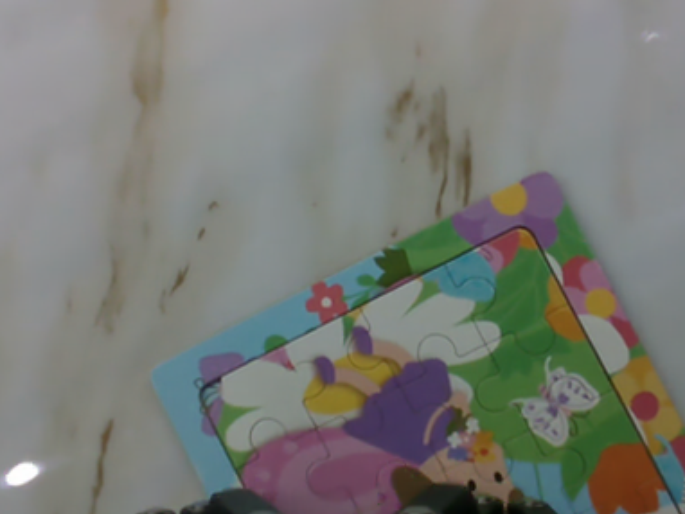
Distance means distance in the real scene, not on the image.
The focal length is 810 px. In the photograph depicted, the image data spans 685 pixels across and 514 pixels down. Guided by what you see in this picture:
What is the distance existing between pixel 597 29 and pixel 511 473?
0.15 m

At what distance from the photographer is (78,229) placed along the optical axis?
0.28 metres

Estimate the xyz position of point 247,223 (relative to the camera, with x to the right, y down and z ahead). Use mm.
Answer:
(-32, -11, 273)

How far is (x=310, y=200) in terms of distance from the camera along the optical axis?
0.27m

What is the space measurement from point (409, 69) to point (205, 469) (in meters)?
0.15

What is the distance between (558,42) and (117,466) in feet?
0.67

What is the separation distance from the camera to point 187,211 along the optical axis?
27.4cm

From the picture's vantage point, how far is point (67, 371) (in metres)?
0.28

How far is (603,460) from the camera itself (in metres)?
0.26

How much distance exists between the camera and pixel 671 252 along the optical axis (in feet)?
0.86

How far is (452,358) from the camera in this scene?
26.2cm

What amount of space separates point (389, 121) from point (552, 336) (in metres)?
0.09

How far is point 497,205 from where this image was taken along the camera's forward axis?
0.860 ft

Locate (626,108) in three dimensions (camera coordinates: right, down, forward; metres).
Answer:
(0.092, -0.048, 0.264)

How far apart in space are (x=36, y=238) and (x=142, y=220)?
0.04m

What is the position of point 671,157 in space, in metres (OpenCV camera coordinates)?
(0.106, -0.032, 0.263)

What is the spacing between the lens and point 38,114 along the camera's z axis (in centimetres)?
27.9

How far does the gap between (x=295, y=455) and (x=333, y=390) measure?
0.03 metres
